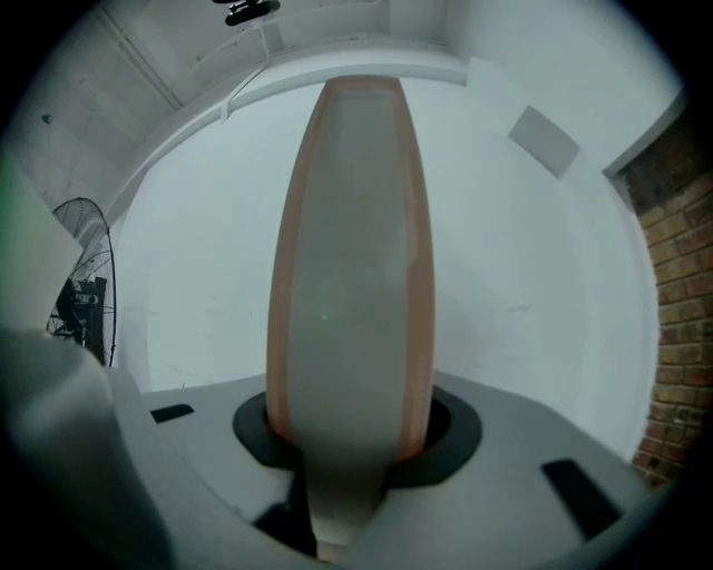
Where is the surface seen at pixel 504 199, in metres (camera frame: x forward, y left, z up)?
(0.300, -0.352, 0.192)

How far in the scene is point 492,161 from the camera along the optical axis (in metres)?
0.325

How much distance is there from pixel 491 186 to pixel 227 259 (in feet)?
2.167

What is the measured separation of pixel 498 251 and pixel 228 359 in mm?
607

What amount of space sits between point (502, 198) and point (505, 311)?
26.6 centimetres

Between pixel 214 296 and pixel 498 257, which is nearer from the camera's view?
pixel 498 257

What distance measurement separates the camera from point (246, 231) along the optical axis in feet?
1.159

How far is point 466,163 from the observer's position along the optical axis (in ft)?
1.083

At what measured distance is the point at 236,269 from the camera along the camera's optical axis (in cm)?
33.2

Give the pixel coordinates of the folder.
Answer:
[348,279]

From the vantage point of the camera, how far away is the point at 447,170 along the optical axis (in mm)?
329

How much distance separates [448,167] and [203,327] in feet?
2.314

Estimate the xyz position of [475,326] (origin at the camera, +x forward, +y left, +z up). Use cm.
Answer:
(25.8, -21.2, -8.3)

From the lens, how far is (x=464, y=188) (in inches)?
12.42

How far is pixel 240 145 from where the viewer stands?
45.3 centimetres

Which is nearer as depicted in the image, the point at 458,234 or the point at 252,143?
the point at 458,234

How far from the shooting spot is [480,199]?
0.306 m

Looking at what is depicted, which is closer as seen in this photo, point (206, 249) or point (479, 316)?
point (479, 316)
